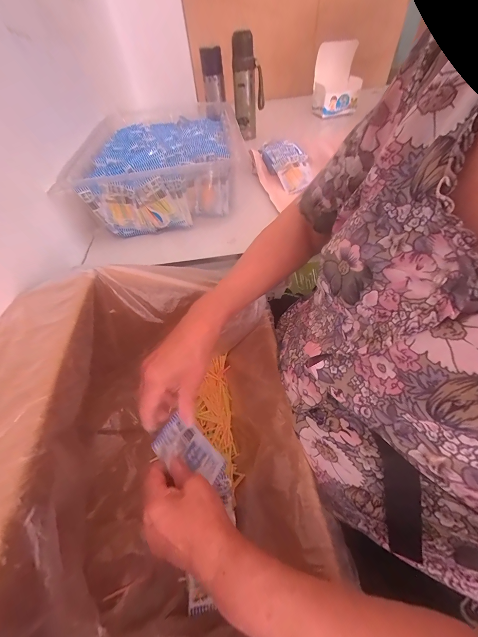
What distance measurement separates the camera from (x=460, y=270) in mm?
137

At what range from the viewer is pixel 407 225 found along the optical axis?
0.172 metres

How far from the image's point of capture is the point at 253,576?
189mm

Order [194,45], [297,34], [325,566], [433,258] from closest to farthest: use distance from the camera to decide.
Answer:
[433,258] → [325,566] → [194,45] → [297,34]

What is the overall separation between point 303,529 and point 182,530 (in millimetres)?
118

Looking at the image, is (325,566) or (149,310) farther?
(149,310)

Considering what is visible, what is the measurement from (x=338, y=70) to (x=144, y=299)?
1110 mm

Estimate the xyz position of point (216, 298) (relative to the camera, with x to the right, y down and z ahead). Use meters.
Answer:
(-0.026, -0.024, 0.291)

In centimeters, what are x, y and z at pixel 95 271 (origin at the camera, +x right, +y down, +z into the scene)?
(-18.4, -6.0, 31.4)

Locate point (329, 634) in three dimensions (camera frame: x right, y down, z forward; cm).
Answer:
(5.9, 20.5, 15.9)

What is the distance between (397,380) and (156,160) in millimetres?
555

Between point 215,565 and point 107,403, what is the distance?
0.342m

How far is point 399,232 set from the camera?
176 mm

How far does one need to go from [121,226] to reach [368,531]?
0.622 metres

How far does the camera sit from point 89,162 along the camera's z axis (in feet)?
1.844

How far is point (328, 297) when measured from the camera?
24.8 centimetres

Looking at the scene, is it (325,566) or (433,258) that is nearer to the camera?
(433,258)

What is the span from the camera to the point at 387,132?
21.0 cm

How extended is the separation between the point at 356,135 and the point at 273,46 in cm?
136.7

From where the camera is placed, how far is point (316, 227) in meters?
0.309

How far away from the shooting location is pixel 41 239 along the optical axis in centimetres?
45.5

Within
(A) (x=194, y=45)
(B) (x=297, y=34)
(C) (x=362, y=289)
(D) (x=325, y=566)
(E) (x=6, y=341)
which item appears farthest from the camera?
(B) (x=297, y=34)

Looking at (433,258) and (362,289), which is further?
(362,289)
